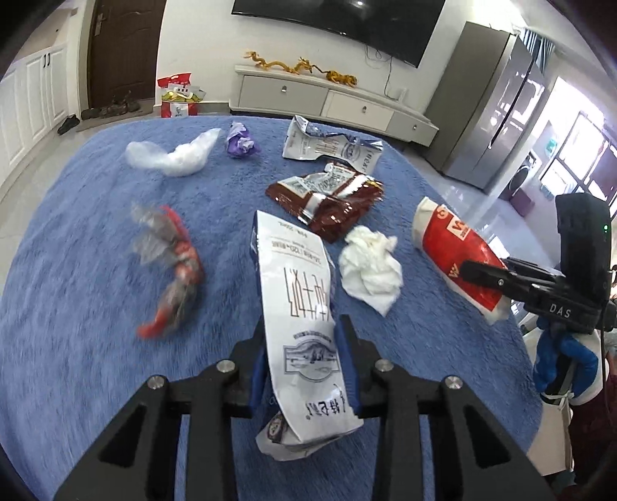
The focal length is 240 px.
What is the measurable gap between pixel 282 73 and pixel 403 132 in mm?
1142

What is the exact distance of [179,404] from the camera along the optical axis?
61 millimetres

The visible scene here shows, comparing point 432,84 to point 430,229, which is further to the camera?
point 432,84

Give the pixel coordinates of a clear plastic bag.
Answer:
(174, 154)

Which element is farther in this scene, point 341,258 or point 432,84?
point 432,84

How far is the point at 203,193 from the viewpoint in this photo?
0.692ft

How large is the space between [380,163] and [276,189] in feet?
0.728

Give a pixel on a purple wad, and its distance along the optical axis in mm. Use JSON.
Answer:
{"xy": [241, 145], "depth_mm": 243}

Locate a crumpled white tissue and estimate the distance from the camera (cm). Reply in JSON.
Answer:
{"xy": [370, 270], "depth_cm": 17.7}

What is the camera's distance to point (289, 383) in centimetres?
8.8

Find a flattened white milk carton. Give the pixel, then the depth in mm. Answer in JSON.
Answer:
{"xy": [293, 301], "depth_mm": 112}

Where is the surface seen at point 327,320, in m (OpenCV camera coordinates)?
(0.012, 0.031, 0.119)

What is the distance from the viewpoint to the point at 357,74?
4.788 ft

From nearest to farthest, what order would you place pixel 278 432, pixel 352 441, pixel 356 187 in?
pixel 278 432, pixel 352 441, pixel 356 187

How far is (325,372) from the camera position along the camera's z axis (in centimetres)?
10.1

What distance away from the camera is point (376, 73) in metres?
1.459

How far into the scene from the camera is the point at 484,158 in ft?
5.636

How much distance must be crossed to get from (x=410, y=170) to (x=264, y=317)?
0.395 meters

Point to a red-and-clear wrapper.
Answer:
(189, 268)

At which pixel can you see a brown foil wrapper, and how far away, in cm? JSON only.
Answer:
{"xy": [332, 200], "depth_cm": 21.2}

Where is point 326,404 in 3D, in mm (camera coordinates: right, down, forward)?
(10, 65, 91)

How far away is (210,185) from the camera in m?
0.220

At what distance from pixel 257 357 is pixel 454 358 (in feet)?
0.596
